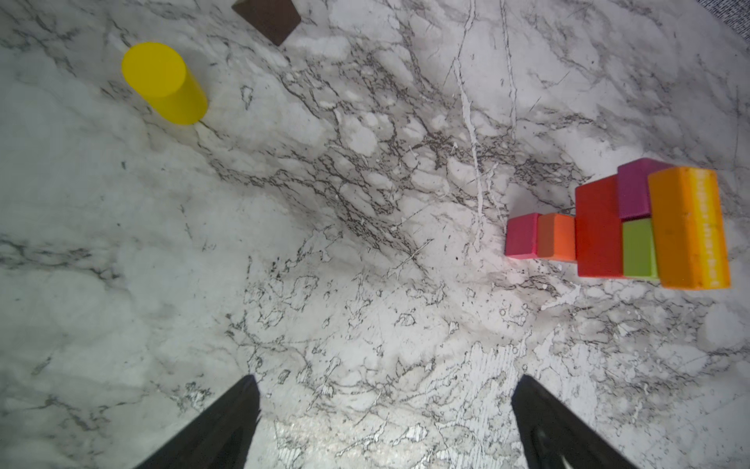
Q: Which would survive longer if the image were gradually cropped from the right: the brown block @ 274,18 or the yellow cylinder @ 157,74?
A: the yellow cylinder
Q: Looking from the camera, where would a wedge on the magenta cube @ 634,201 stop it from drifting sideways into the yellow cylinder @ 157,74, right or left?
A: left
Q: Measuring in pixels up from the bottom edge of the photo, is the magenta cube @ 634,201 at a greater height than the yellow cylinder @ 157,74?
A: no
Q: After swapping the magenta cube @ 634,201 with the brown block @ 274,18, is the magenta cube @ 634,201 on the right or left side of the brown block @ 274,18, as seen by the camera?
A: left
